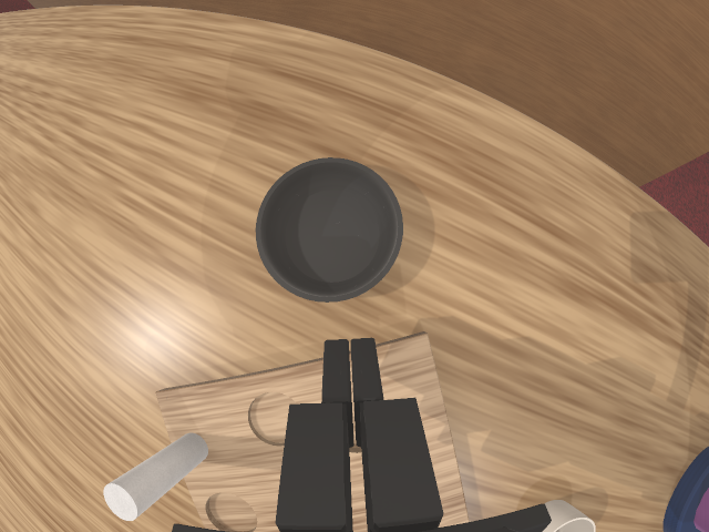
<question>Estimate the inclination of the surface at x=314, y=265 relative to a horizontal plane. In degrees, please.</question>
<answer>0 deg</answer>
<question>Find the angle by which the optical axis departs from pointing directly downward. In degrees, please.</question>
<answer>7 deg</answer>
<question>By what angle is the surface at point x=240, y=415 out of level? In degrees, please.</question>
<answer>0 deg</answer>
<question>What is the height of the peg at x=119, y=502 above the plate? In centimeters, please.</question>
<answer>6.7cm</answer>
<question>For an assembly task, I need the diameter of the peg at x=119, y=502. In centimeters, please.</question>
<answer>1.7cm</answer>
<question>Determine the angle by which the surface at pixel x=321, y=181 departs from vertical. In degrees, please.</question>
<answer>35 deg</answer>
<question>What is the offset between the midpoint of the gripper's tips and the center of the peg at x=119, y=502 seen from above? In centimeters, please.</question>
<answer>10.1cm</answer>
